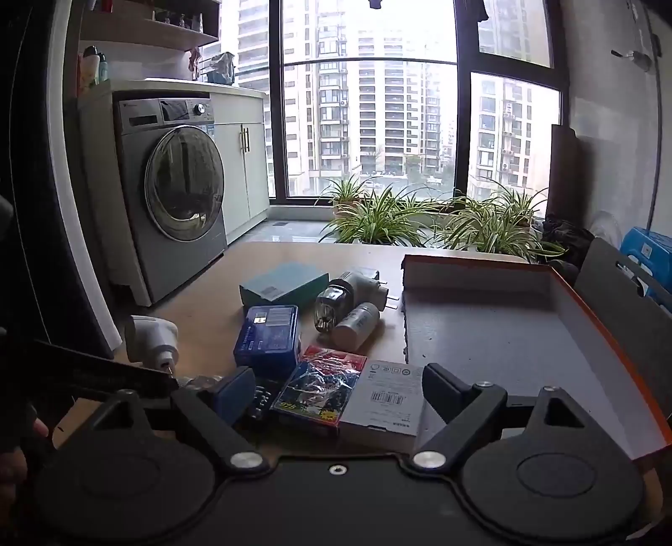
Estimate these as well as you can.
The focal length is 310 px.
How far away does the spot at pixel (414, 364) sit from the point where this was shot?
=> Roughly 11.8 inches
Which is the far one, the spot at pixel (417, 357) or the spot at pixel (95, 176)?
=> The spot at pixel (95, 176)
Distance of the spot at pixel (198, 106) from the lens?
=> Roughly 43.3 inches
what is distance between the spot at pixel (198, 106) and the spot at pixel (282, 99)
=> Roughly 33.7 inches
